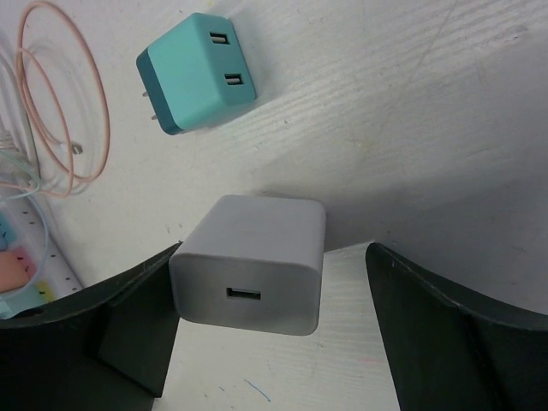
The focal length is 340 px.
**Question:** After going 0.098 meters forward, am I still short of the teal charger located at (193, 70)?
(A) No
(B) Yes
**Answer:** (A)

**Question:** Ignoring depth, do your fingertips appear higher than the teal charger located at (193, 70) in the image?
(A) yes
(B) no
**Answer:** (B)

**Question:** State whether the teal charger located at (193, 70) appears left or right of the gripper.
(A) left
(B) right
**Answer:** (A)

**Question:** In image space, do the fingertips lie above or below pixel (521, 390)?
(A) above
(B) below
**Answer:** (A)

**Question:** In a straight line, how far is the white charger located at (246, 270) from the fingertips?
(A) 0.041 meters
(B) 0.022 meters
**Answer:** (A)

